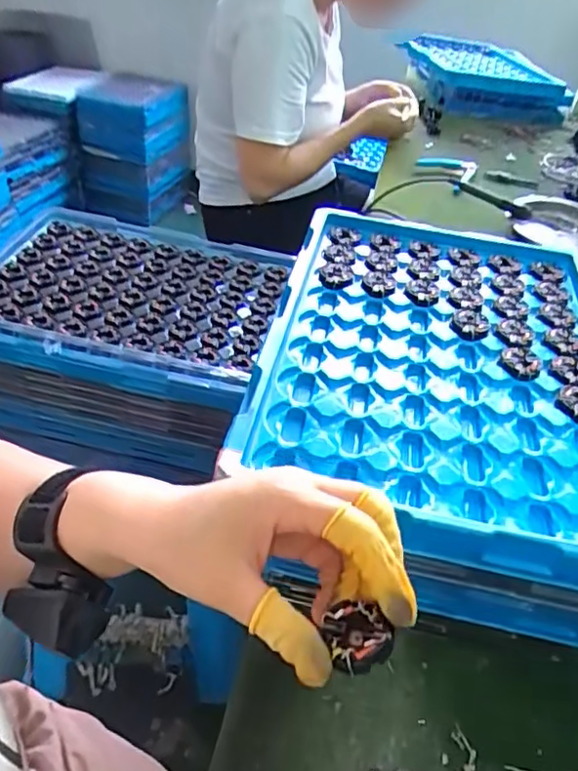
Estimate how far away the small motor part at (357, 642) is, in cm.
25.3
